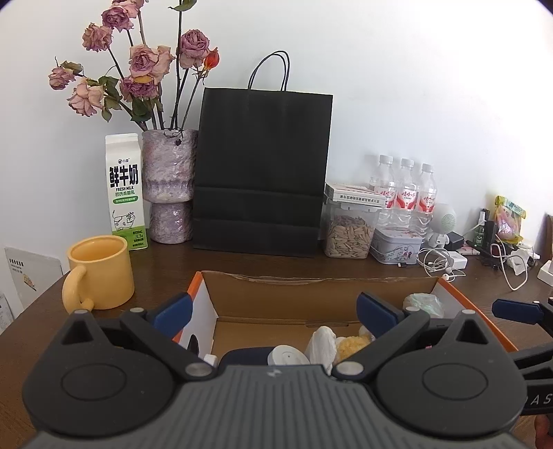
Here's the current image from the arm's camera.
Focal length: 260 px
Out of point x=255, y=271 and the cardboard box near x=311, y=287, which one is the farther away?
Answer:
point x=255, y=271
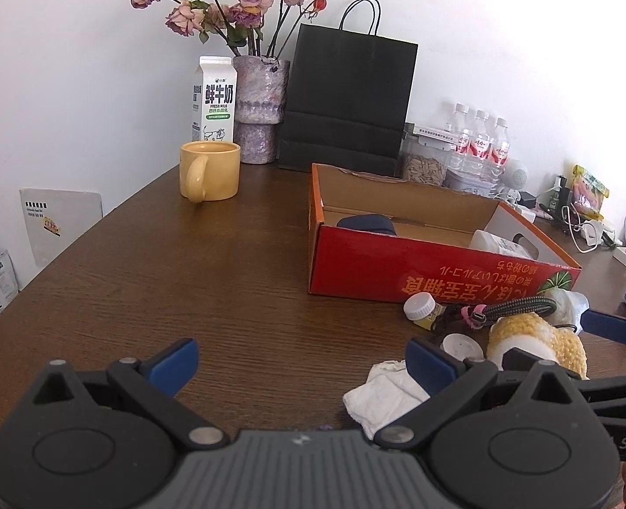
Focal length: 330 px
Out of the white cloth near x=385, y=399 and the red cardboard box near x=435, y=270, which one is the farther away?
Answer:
the red cardboard box
